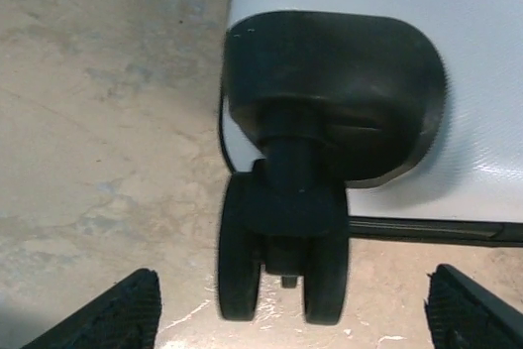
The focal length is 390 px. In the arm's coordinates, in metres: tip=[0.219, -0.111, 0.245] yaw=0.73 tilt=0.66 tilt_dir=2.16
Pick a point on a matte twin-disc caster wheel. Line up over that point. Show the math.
Matte twin-disc caster wheel: at (284, 259)
Where the gripper would land: (282, 272)
Gap right in the image ≈ 0.000 m
Gap up in the image ≈ 0.005 m
Image right, in the arm's axes = (cos(yaw), sin(yaw)) = (cos(0.73), sin(0.73)) = (0.745, 0.667)
Image up, in the arm's axes = (-sin(yaw), cos(yaw)) = (-0.667, 0.745)
Move = gap right × image right + gap up × image up = 0.000 × (0.745, 0.667) + 0.005 × (-0.667, 0.745) = (-0.003, 0.004) m
Goal = tip + move = (0.219, -0.111) + (-0.003, 0.004) = (0.216, -0.107) m
Length of the move = √((-0.003)² + 0.004²) = 0.005 m
Already lined up (within 0.02 m)? 0.005 < 0.02, so yes
